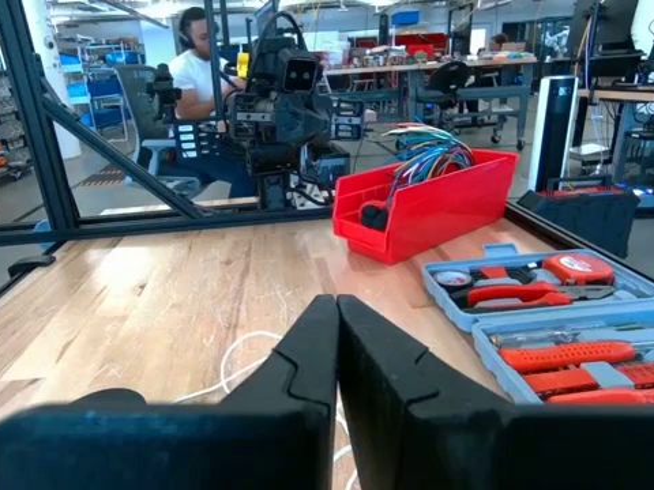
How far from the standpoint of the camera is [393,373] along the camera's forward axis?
2.68 inches

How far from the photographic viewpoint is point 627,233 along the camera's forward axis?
7.298ft

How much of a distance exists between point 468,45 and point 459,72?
687 millimetres

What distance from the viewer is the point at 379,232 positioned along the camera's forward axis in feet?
1.784

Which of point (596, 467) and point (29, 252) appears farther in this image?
point (29, 252)

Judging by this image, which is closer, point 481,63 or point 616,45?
point 616,45

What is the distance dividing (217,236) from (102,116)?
4469mm

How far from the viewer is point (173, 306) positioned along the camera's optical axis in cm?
48.3

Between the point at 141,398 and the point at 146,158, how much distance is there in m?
2.206

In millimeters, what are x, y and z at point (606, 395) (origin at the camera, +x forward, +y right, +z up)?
(305, 184, -100)

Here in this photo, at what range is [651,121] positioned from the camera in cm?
315.4

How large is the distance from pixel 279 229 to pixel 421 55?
4.310m

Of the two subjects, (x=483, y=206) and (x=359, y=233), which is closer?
(x=359, y=233)

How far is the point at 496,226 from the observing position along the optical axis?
2.207 ft

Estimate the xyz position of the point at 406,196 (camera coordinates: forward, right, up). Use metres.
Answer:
(0.531, 0.093, 0.057)

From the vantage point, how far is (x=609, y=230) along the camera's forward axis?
7.193ft

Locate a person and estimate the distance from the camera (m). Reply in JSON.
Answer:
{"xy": [195, 68], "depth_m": 2.120}

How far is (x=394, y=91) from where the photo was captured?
171.16 inches
